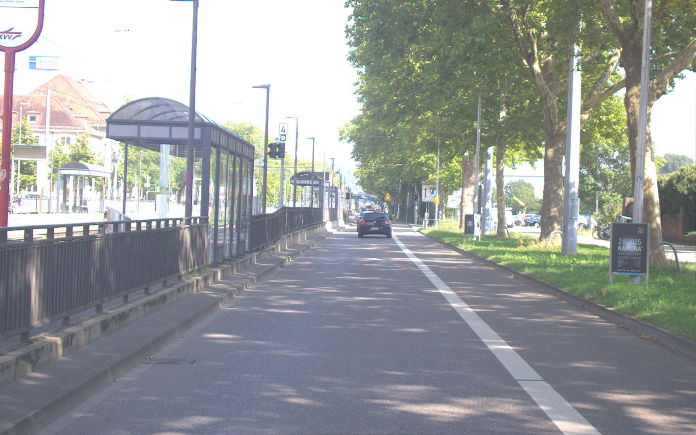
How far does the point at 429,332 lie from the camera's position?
1559cm

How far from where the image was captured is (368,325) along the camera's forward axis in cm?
1634

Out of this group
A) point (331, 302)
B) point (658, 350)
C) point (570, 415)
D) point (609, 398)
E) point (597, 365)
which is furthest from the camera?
point (331, 302)

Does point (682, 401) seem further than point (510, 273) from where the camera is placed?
No

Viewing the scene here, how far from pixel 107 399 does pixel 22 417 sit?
1.74 metres

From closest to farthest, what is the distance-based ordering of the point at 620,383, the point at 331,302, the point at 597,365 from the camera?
the point at 620,383
the point at 597,365
the point at 331,302

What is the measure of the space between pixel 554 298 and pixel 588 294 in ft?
5.54

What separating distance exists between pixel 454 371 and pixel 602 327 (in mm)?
5235

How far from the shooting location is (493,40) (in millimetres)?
41323

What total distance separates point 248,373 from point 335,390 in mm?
1329

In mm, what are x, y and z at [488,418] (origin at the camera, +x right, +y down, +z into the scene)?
(1062, 1515, 9245)

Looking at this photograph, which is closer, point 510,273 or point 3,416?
point 3,416

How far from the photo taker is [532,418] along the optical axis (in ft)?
30.2

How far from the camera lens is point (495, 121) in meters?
55.8

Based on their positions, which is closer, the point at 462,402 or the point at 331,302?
the point at 462,402

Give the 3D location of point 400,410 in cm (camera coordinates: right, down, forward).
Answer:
(42, 149, 945)

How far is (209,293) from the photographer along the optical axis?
19.6m

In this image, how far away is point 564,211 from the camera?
44.1 m

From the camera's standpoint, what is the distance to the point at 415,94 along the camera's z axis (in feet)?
195

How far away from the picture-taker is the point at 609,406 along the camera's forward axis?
9.83 meters

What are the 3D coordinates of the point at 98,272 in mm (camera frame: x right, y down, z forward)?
(-2462, 587, 12363)

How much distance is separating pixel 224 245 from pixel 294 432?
14.5m

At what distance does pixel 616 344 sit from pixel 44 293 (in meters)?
6.95
